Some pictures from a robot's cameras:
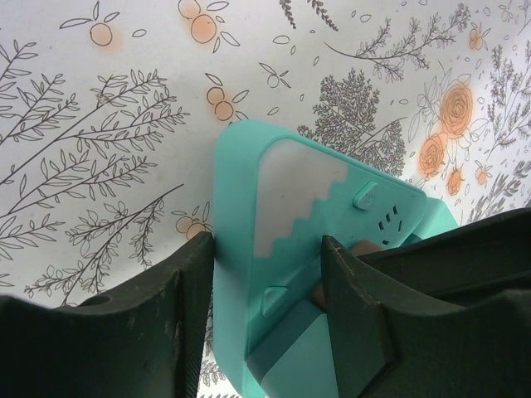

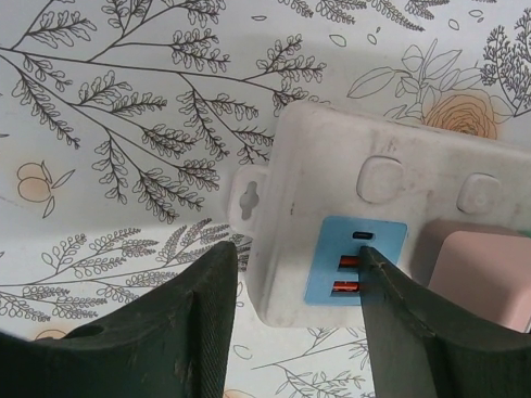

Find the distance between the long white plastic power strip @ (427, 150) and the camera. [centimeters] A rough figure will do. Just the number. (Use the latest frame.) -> 14
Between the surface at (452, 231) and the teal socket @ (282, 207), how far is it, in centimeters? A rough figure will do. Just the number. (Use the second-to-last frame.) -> 7
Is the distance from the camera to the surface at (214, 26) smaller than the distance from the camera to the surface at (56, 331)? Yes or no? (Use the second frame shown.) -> Yes
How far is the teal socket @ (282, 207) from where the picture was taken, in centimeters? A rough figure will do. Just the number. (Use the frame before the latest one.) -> 13
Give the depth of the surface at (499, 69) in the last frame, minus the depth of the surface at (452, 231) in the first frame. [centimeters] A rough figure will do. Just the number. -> 4
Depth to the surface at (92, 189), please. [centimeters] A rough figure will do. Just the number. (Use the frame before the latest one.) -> 14
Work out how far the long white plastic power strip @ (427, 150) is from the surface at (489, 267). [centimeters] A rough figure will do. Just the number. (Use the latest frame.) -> 4
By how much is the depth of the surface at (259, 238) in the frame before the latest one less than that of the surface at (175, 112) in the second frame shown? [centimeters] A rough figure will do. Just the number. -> 2
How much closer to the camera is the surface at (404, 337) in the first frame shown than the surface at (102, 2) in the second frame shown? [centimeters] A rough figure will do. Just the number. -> 8
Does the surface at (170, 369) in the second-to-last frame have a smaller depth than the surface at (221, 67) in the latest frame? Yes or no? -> Yes
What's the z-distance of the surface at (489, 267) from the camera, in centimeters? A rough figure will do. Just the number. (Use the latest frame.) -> 12
